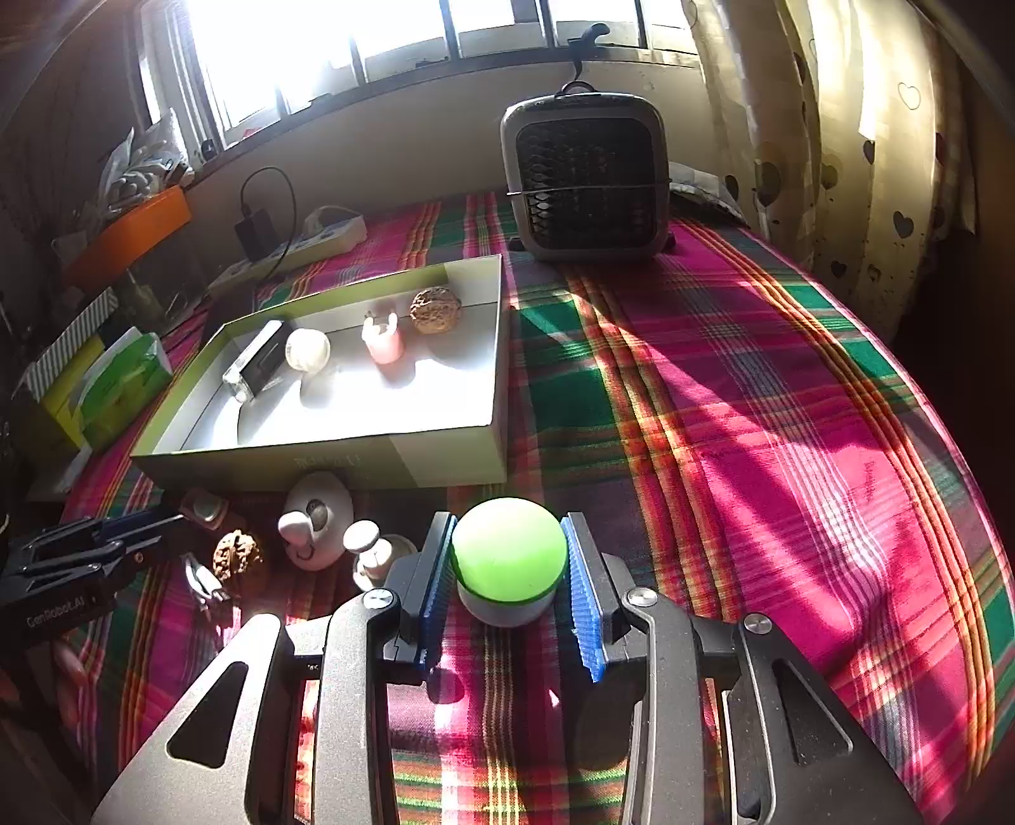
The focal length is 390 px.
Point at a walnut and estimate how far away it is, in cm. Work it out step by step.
Pixel: (435, 310)
Edges: (413, 321), (458, 298)
Apparent size = sqrt((458 - 413)**2 + (321 - 298)**2) = 51 px
True size ~ 3.1 cm
Depth = focal length * true size / apparent size = 390 * 3.1 / 51 = 23.7 cm
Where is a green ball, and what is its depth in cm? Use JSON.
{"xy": [509, 545], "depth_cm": 10.6}
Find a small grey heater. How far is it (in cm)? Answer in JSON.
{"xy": [587, 170], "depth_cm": 22.4}
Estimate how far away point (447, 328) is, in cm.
23.0
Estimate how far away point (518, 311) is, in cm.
24.7
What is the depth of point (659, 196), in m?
0.23
